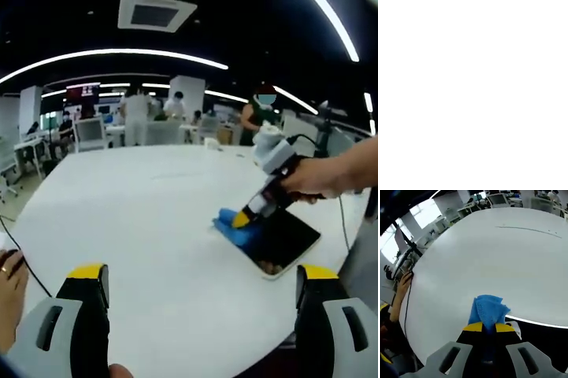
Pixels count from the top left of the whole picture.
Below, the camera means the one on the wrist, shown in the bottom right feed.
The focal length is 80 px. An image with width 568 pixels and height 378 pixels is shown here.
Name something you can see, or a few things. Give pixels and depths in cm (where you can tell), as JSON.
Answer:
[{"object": "cloth", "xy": [487, 309], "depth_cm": 10.4}, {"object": "mirror", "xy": [551, 340]}]

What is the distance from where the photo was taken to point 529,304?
0.116 meters

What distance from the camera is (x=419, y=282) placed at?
0.292 m

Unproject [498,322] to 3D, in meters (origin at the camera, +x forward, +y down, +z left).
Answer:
(0.099, 0.052, -0.032)

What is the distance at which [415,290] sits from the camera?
0.276 metres

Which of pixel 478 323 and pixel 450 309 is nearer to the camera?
pixel 478 323

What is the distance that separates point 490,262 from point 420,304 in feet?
0.804

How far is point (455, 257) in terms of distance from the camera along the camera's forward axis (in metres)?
0.262

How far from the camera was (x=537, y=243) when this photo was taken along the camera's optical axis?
170mm

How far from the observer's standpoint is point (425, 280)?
270mm

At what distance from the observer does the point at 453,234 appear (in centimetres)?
41.3

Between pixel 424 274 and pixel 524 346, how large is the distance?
1.211 ft

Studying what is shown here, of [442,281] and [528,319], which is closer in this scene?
[528,319]

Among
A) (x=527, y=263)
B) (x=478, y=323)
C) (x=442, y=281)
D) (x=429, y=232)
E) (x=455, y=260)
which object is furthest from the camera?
(x=429, y=232)

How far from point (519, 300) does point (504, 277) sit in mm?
57

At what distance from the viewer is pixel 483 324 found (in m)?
0.094

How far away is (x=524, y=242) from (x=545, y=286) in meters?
0.150

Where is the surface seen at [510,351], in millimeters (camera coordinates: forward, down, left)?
(43, 52, -26)
